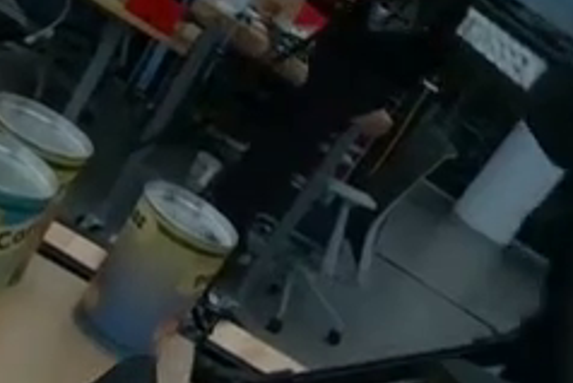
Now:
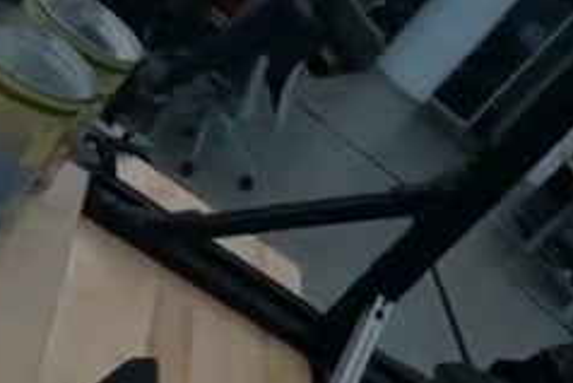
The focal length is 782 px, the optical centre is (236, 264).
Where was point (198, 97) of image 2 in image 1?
[281, 256]
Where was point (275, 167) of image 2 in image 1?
[361, 319]
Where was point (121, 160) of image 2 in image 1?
[217, 326]
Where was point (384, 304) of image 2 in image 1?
out of view
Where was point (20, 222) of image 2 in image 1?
out of view
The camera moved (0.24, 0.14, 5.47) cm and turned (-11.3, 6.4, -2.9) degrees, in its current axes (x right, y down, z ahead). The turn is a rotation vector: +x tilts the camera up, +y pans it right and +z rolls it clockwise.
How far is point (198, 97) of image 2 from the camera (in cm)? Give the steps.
Match in image 1: (281, 256)
Lens distortion: small
Corrected for the turn = (281, 256) rotated by (11.3, -6.4, 2.9) degrees = (198, 99)
Parallax in y = 99 - 97 = 2 px, too small to triangulate
Estimated depth ≈ 312.6 cm
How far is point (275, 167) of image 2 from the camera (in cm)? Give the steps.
Match in image 1: (361, 319)
Lens distortion: small
Corrected for the turn = (361, 319) rotated by (11.3, -6.4, 2.9) degrees = (274, 168)
Parallax in x = 274 - 275 = -1 px, too small to triangulate
Estimated depth ≈ 345.5 cm
